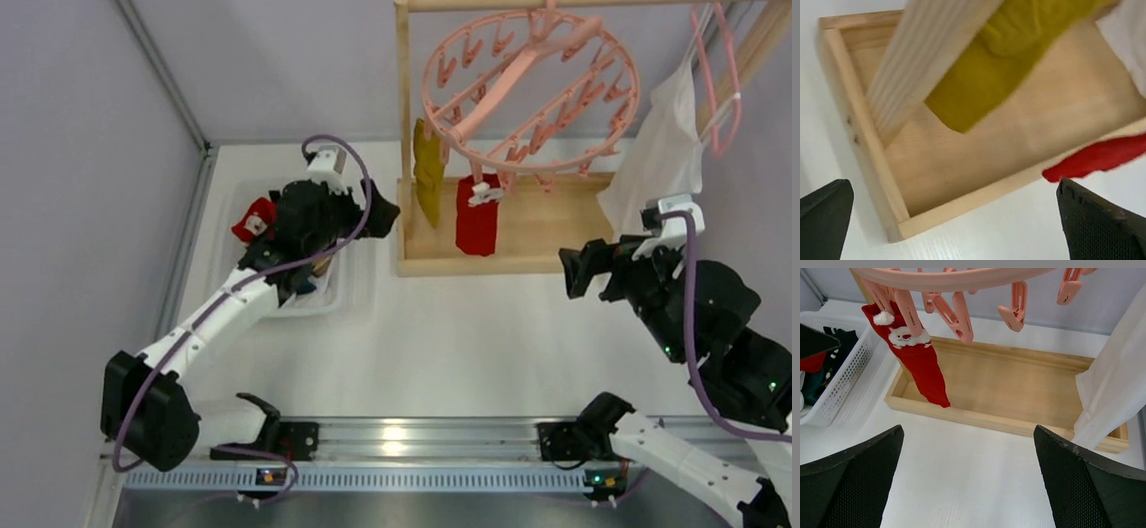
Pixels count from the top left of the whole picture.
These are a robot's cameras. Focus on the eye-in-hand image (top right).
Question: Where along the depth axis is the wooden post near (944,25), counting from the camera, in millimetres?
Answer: 200 millimetres from the camera.

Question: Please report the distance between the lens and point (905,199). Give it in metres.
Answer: Estimated at 0.369 metres.

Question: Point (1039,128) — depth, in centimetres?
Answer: Approximately 49.1 centimetres.

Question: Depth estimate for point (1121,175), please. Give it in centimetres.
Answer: Roughly 53.7 centimetres from the viewpoint.

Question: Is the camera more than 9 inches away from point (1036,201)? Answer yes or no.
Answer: yes

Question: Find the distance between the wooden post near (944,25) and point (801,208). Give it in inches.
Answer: Just about 5.2 inches.

